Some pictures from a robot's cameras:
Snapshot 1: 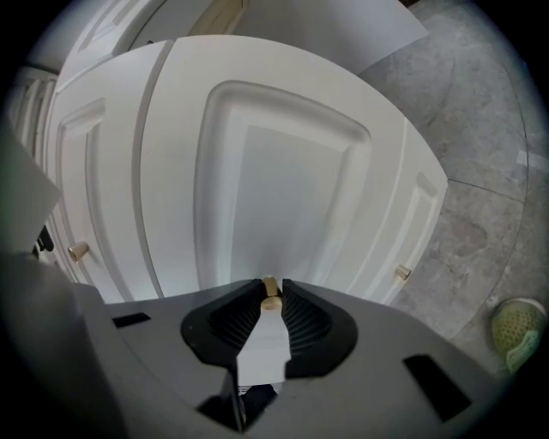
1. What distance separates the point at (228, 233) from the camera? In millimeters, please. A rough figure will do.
90mm
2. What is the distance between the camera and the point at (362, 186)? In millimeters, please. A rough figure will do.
92mm
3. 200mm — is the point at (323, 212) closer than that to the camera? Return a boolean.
true
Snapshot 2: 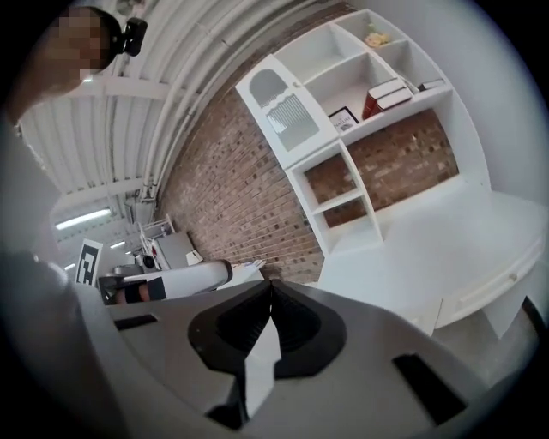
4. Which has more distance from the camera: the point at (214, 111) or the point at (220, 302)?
the point at (214, 111)
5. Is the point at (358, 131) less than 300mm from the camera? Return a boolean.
false
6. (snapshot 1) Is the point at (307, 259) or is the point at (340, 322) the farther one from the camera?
the point at (307, 259)
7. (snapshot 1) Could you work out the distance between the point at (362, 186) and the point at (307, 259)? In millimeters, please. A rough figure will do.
78mm
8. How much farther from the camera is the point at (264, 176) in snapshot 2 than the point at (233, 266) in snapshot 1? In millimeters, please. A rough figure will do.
926mm
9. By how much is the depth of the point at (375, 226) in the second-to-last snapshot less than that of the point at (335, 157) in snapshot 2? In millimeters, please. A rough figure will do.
625mm
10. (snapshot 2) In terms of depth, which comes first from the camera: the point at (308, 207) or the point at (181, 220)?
the point at (308, 207)
